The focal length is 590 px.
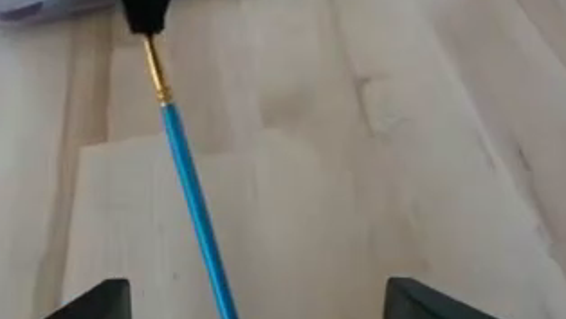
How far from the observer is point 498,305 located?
200mm

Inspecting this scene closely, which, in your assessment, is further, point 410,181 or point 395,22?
point 395,22

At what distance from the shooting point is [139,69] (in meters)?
0.31

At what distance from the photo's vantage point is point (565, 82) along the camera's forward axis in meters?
0.27

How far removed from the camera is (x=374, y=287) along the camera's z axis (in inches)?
8.18

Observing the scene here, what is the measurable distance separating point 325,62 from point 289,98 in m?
0.03

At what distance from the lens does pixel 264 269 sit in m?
0.22

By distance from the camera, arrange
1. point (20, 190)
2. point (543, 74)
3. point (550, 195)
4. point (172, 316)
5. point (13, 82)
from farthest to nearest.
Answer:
point (13, 82)
point (543, 74)
point (20, 190)
point (550, 195)
point (172, 316)

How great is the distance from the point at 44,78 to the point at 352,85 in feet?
0.55

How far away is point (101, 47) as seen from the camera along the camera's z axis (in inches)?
12.79

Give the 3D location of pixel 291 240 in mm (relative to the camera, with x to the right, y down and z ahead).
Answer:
(2, 31, 224)

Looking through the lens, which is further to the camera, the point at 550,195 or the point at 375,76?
the point at 375,76

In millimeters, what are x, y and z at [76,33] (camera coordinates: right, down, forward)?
(-123, -75, 338)

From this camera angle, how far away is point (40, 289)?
21.7 cm

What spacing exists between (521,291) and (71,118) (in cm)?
21.4

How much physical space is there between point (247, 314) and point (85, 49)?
197mm

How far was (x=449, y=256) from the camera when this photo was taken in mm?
214
